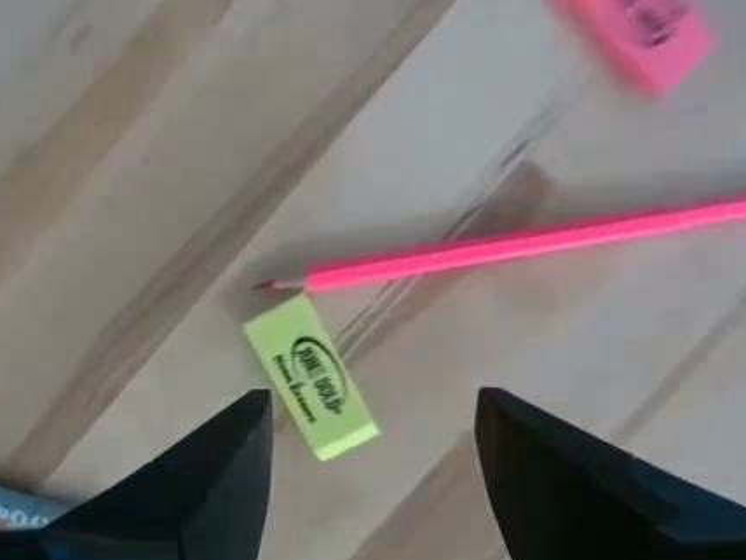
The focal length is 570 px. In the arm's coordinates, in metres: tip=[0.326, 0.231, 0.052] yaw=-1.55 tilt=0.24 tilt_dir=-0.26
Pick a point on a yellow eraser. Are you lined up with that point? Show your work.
Yellow eraser: at (288, 337)
Where the gripper would land: (351, 353)
Error right in the picture ≈ -0.018 m
Error up in the picture ≈ 0.006 m
Picture right, in the arm's axes = (cos(yaw), sin(yaw)) = (cos(-1.55), sin(-1.55)) = (0.021, -1.000)
Picture up, in the arm's axes = (-sin(yaw), cos(yaw)) = (1.000, 0.021)
Move = error right × picture right + error up × picture up = -0.018 × (0.021, -1.000) + 0.006 × (1.000, 0.021) = (0.006, 0.018) m
New position = tip + move = (0.326, 0.231) + (0.006, 0.018) = (0.332, 0.249) m
Distance to move = √(0.006² + 0.018²) = 0.019 m
Lined up (within 0.02 m)? 0.019 < 0.02, so yes
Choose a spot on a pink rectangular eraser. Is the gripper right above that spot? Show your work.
Pink rectangular eraser: at (652, 34)
Where the gripper would land: (351, 353)
Error right in the picture ≈ 0.082 m
Error up in the picture ≈ 0.089 m
Picture right, in the arm's axes = (cos(yaw), sin(yaw)) = (cos(-1.55), sin(-1.55)) = (0.021, -1.000)
Picture up, in the arm's axes = (-sin(yaw), cos(yaw)) = (1.000, 0.021)
Move = error right × picture right + error up × picture up = 0.082 × (0.021, -1.000) + 0.089 × (1.000, 0.021) = (0.091, -0.080) m
New position = tip + move = (0.326, 0.231) + (0.091, -0.080) = (0.417, 0.151) m
Distance to move = √(0.091² + (-0.080)²) = 0.121 m
Lined up (within 0.02 m)? 0.121 ≥ 0.02, so no
